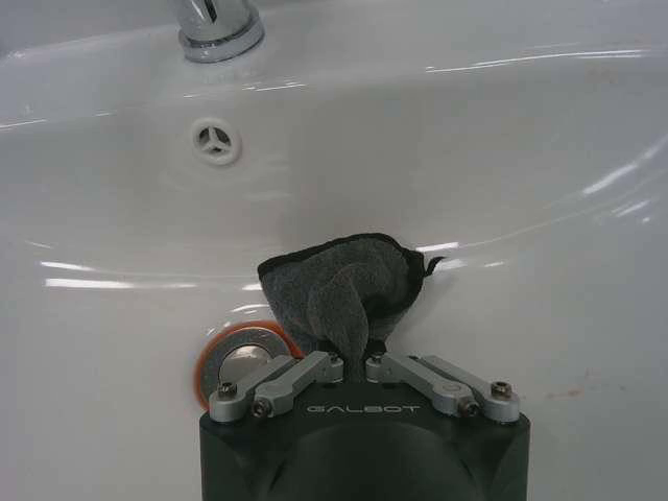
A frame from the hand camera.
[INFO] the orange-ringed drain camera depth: 9.8 inches
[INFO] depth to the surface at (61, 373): 9.9 inches
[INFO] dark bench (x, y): No dark bench in view
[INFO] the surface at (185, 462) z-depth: 8.7 inches
